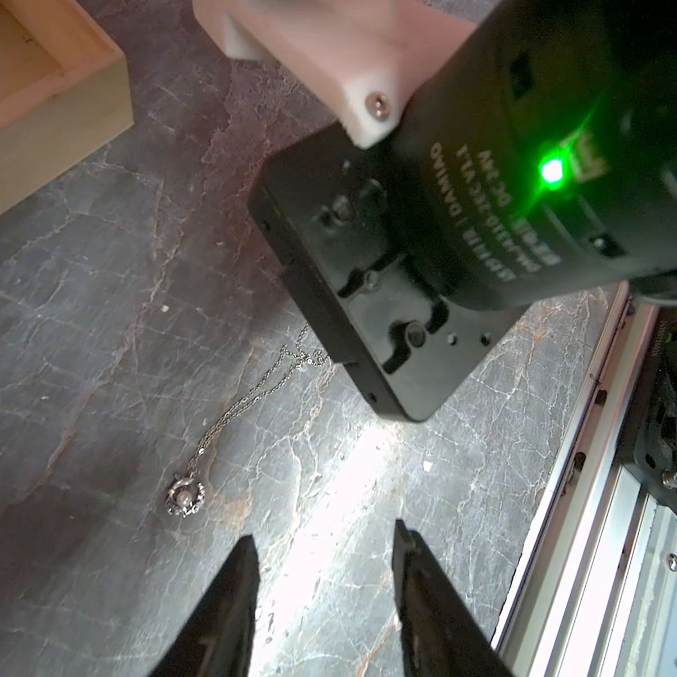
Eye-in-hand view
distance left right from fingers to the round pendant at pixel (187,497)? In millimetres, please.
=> left 58 mm
